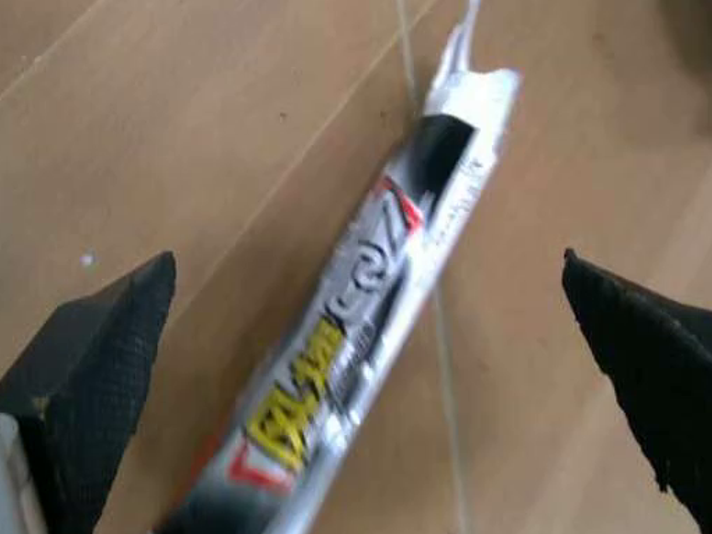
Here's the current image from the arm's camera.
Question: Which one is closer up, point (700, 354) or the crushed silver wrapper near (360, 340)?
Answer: point (700, 354)

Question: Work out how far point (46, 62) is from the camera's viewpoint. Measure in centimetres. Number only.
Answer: 23.1

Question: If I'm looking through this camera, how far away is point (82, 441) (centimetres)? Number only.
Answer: 7.4

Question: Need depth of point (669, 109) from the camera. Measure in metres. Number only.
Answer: 0.229

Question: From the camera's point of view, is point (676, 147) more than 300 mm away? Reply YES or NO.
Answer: NO.

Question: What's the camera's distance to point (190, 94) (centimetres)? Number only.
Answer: 22.6

